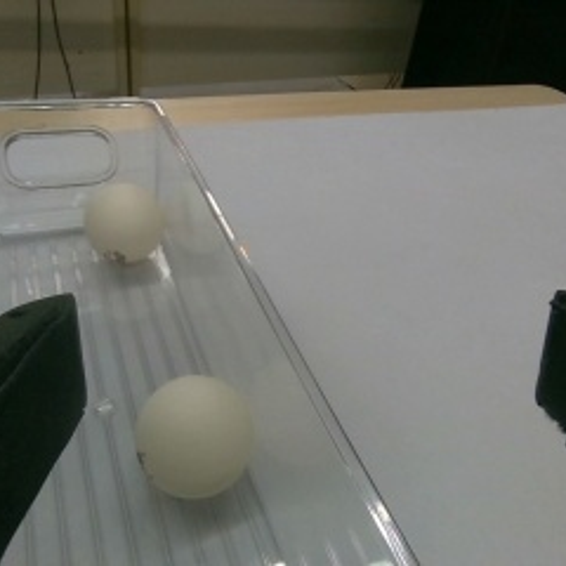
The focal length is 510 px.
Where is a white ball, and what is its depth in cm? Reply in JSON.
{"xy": [126, 220], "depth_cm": 25.6}
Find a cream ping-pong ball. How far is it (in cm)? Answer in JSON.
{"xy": [194, 420], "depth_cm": 16.0}
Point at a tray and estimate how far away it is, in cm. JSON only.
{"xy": [178, 312], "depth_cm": 25.1}
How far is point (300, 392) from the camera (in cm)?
22.6
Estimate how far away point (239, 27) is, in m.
1.483
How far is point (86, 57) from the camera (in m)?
1.370
